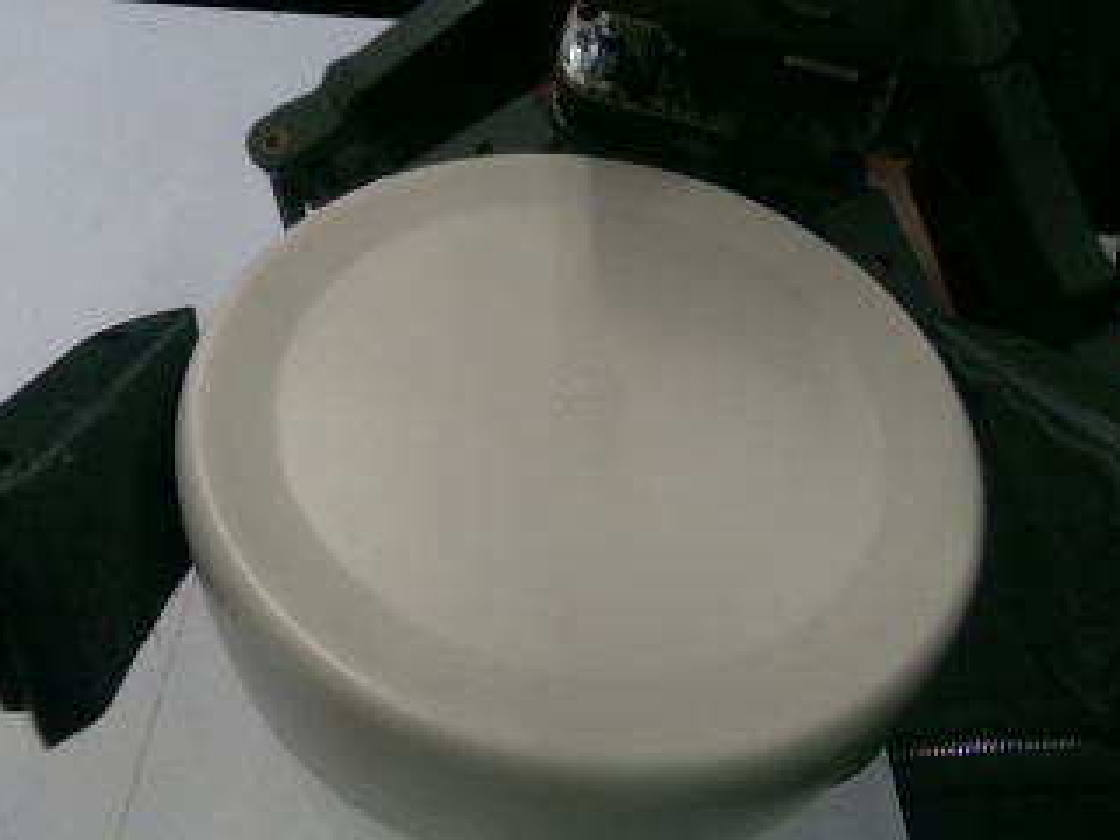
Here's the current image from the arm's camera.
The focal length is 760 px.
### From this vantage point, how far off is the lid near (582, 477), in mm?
Measured from the camera, the lid near (582, 477) is 72 millimetres away.

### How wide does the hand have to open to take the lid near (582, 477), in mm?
The width across the lid near (582, 477) works out to 76 millimetres.

